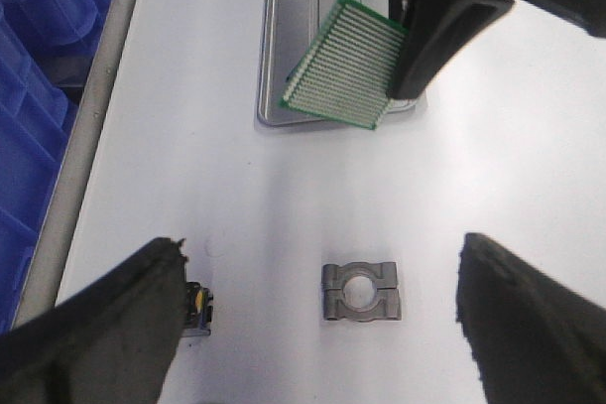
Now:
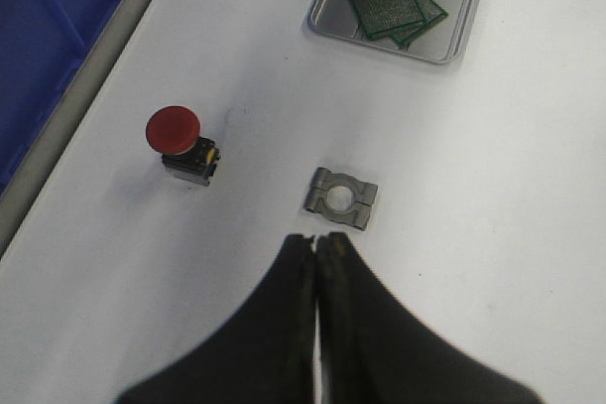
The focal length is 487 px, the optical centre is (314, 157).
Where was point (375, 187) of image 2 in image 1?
[392, 264]
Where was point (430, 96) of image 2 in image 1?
[410, 146]
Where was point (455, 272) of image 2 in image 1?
hidden
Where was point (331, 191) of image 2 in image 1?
[347, 287]
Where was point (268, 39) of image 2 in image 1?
[224, 150]
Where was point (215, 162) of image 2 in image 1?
[209, 303]
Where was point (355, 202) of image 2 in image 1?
[377, 289]
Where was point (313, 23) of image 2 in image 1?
[264, 117]
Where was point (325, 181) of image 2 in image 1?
[336, 278]
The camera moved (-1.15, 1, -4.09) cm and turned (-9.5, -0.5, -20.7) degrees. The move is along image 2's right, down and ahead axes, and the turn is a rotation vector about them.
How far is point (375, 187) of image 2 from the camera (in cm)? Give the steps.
In image 1: (392, 264)
Lens distortion: small
With the camera's turn undone = (392, 264) rotated by (9.5, 0.5, 20.7) degrees = (367, 204)
Disparity in y = 204 − 187 = 17 px
Pixels from centre = 204 − 157 = 47 px
Depth = (focal length × move down − pixels from centre × move ahead) ÷ disparity = (487 × 1 − 47 × (-4.09)) ÷ 17 = (487 − (-192.23)) ÷ 17 = 679.23 ÷ 17 = 40.0 cm
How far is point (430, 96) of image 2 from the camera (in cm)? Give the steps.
In image 1: (410, 146)
Lens distortion: small
With the camera's turn undone = (410, 146) rotated by (9.5, 0.5, 20.7) degrees = (428, 102)
Disparity in y = 102 − 96 = 6 px, too small to triangulate
Depth by eye ≈ 43.8 cm
